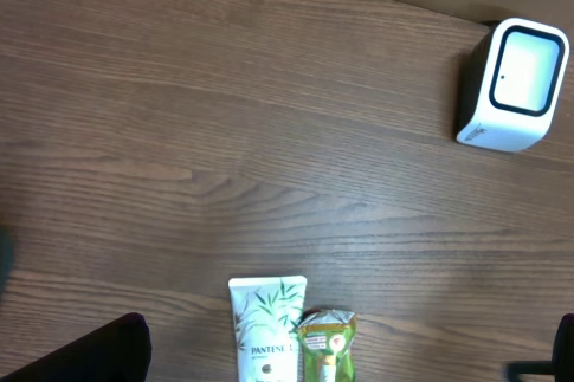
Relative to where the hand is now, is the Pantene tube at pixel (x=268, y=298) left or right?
left
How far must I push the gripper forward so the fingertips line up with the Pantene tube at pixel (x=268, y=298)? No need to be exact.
23 centimetres
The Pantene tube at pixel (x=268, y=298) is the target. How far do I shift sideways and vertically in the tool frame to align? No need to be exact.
left: 8 centimetres, down: 19 centimetres
